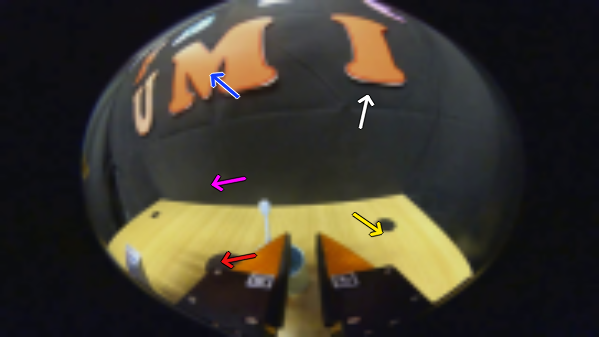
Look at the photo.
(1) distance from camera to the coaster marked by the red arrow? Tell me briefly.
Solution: Depth: 22.9 cm.
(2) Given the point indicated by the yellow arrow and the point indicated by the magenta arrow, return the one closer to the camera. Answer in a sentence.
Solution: Pretty sure it's the point indicated by the yellow arrow.
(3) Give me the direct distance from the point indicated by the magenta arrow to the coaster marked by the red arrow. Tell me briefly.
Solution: Somewhere around 26.5 cm.
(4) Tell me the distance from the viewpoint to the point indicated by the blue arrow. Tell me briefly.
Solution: Roughly 24.1 cm from the viewpoint.
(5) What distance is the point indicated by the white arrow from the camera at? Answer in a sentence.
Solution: Its depth is about 26.3 cm.
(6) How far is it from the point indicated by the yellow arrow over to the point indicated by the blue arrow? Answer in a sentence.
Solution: That's roughly 58.4 cm.
